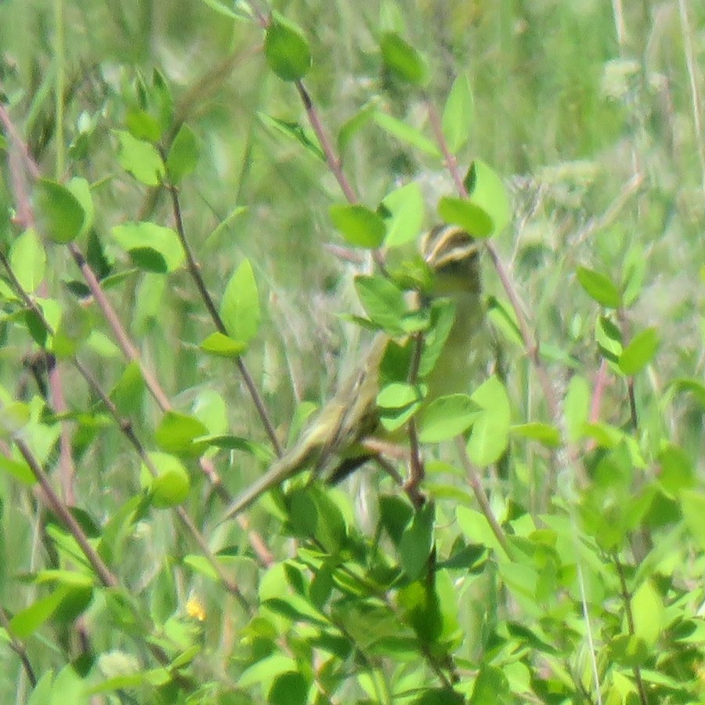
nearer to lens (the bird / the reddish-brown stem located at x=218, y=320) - the reddish-brown stem
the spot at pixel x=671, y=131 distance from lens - 1044 millimetres
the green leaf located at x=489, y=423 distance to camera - 605 millimetres
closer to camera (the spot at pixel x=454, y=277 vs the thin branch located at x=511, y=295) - the thin branch located at x=511, y=295
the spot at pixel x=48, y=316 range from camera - 639 millimetres
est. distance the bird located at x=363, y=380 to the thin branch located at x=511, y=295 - 166 millimetres
